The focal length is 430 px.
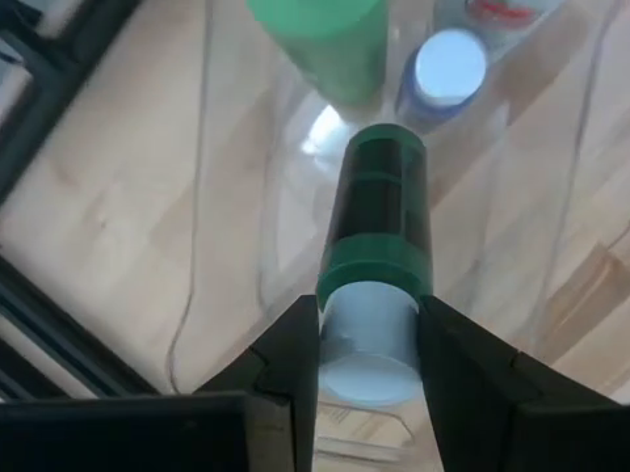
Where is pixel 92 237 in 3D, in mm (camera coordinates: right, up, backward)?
(-158, -2, -312)

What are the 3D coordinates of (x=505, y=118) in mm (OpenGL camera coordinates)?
(117, 72, -253)

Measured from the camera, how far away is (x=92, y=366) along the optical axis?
1.011ft

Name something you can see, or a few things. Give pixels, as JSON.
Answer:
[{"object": "green band", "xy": [373, 215]}]

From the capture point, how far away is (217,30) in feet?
0.895

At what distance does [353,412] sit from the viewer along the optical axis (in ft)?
0.993

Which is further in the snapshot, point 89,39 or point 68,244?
point 68,244

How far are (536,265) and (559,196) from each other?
0.046m

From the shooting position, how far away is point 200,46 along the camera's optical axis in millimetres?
277

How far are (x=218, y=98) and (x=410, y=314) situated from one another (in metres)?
0.228

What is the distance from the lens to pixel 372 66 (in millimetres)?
193

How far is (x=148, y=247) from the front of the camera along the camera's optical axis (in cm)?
30.6

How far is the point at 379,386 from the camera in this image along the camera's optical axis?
0.093 m

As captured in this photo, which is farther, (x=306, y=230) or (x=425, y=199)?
(x=306, y=230)

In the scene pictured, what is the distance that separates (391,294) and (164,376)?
0.904ft

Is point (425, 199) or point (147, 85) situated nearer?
point (425, 199)

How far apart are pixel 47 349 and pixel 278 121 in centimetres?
23.0

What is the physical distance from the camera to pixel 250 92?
0.906 feet
